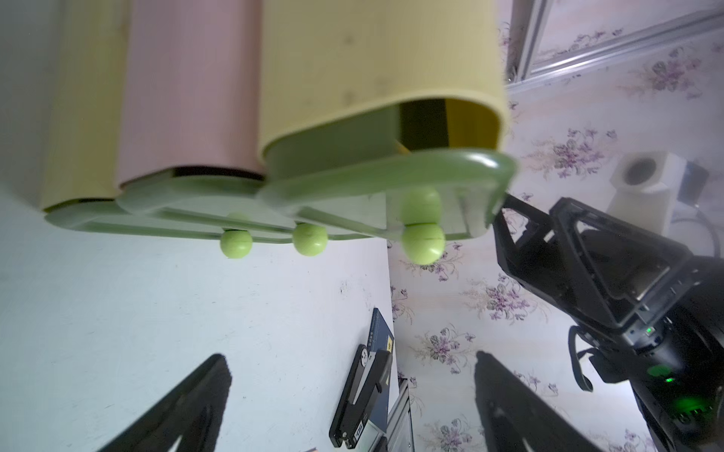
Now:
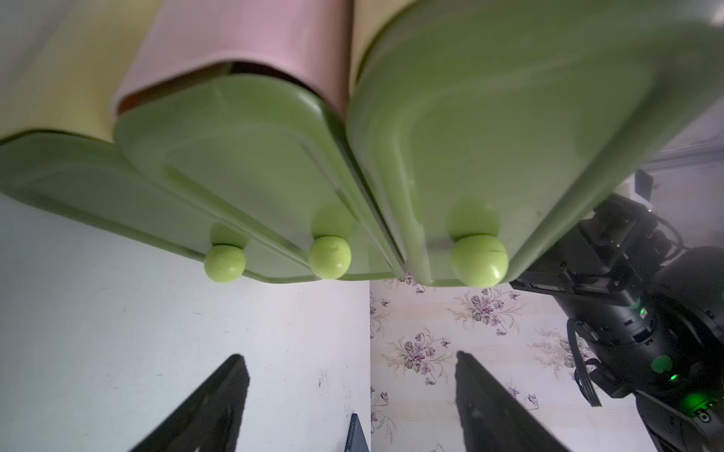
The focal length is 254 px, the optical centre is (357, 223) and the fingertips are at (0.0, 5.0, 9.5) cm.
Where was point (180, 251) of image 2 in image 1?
[201, 236]
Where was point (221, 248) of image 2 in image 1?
[230, 233]
